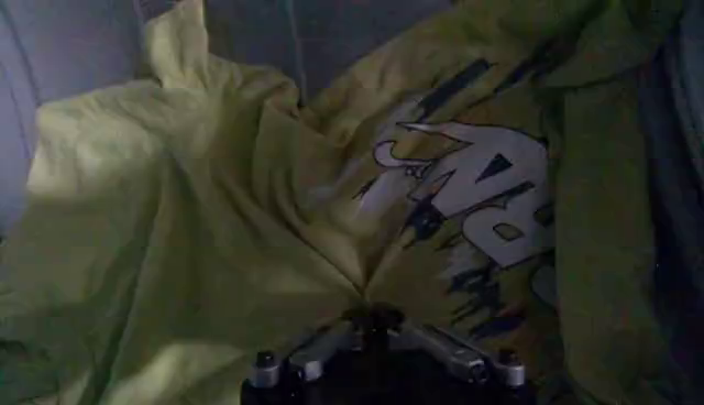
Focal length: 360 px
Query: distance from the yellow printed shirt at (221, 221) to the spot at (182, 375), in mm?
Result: 118 millimeters
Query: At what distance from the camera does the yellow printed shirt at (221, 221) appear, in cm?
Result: 29.6 centimeters
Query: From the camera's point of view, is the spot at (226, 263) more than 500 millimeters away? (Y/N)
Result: N
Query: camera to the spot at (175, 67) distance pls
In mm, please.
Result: 344 millimeters
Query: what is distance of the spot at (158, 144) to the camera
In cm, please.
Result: 32.7 centimeters
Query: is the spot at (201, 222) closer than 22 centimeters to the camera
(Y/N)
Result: N
